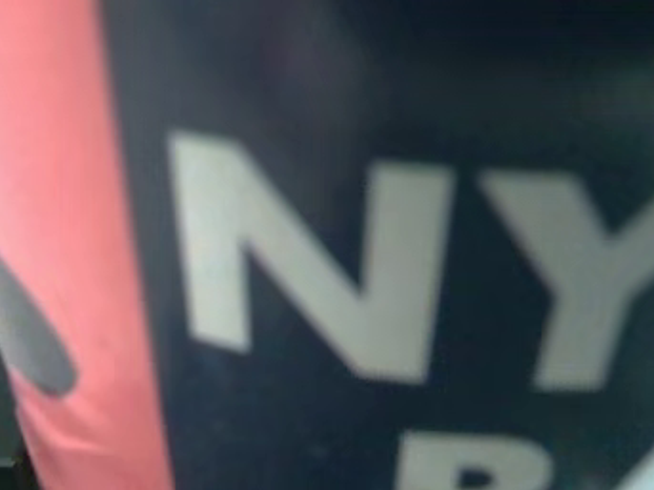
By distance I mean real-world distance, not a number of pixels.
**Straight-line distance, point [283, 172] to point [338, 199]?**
0.3 centimeters.

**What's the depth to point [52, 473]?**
5.7 centimeters.

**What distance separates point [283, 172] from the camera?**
4.1 centimeters.

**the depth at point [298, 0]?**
3.6 centimeters.

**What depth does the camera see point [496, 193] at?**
4.0 centimeters.

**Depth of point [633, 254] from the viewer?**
4.2 centimeters.

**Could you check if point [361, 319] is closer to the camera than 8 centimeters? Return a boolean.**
True

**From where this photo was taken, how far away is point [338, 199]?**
4.1 centimeters.

